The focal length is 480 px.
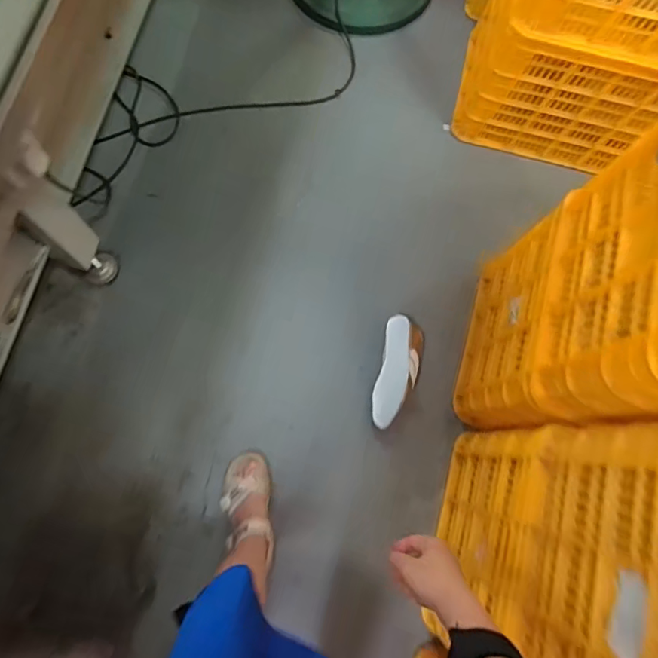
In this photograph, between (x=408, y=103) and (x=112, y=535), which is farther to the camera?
(x=408, y=103)

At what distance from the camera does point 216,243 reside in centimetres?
123.2

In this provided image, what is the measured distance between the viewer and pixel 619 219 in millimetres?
720

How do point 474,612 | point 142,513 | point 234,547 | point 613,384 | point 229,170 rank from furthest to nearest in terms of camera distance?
point 229,170 → point 142,513 → point 234,547 → point 613,384 → point 474,612

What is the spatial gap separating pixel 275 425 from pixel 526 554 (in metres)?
0.571

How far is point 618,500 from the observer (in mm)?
603

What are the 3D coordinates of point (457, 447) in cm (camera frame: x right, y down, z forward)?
(28.6, 26.3, 113.8)

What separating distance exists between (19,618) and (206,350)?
63.2cm

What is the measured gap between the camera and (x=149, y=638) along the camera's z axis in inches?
38.99

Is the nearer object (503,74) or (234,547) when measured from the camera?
(234,547)

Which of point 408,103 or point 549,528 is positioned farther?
point 408,103

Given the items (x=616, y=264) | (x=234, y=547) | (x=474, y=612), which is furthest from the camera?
(x=234, y=547)

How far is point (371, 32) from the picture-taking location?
1413 millimetres

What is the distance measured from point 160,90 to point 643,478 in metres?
1.374

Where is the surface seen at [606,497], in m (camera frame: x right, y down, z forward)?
(0.328, 0.198, 0.621)

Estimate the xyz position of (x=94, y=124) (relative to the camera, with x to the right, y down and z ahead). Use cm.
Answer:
(-52.1, -45.3, 100.8)

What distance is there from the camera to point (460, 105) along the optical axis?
54.79 inches

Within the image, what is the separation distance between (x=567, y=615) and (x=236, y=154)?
1182 mm

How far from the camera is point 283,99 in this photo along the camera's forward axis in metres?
1.348

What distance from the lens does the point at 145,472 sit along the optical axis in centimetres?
109.6

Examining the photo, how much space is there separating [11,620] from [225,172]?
1094mm

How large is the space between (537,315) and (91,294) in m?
0.987

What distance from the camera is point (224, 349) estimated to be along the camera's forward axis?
1.173 metres
